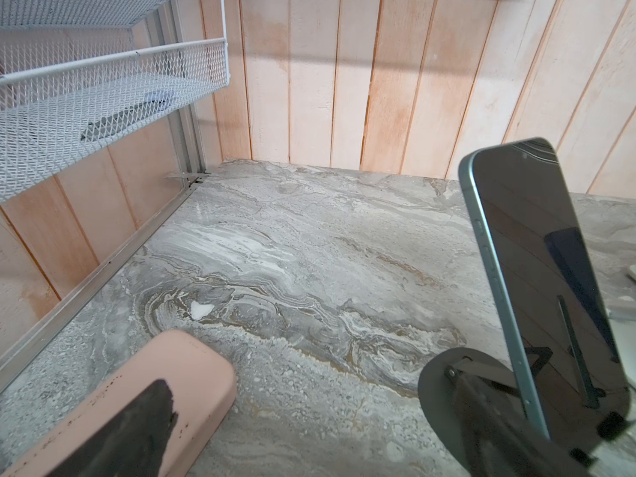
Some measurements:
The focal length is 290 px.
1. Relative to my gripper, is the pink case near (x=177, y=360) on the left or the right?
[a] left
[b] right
a
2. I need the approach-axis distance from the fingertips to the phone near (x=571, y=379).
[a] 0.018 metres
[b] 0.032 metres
b
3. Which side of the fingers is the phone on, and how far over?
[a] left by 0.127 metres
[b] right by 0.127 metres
b
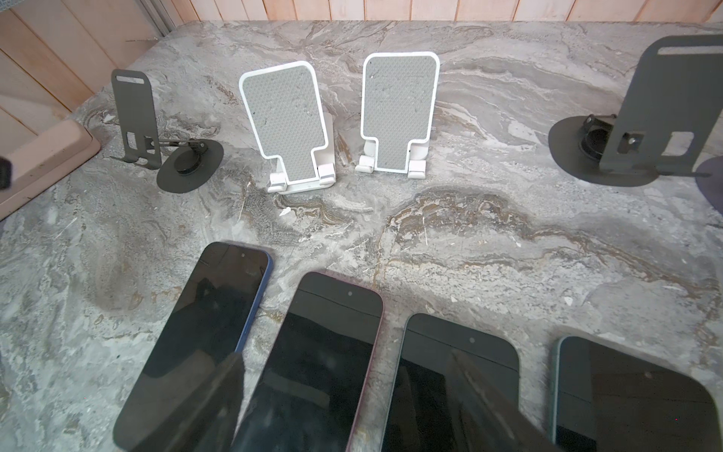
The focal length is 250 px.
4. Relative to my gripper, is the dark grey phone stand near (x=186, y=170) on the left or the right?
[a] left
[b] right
a
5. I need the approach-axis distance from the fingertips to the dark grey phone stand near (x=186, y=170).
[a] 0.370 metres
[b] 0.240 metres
b
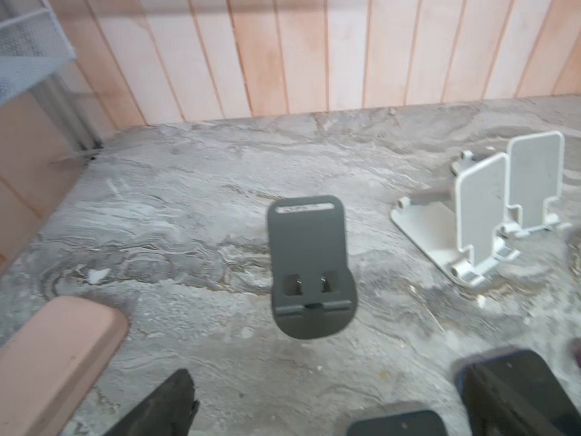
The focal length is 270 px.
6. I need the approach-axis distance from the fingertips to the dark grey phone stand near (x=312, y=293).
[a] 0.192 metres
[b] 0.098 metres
b
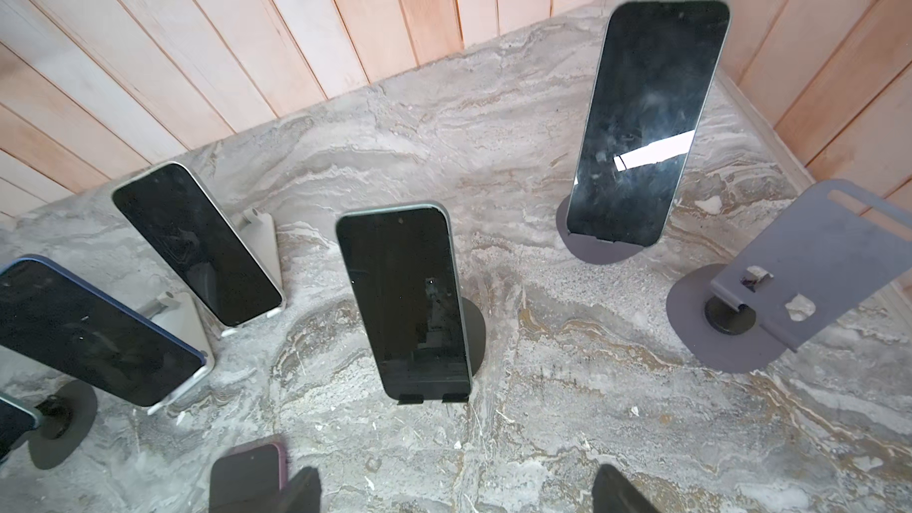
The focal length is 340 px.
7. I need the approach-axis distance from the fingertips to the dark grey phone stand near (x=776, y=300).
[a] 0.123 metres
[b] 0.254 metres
a
